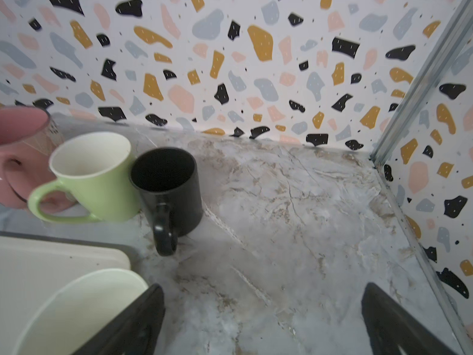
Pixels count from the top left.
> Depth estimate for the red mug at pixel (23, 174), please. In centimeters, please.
Approximately 24.0 centimetres.
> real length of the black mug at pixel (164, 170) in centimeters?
Approximately 12.0 centimetres.
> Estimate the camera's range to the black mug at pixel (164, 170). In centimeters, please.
Approximately 29.4 centimetres.
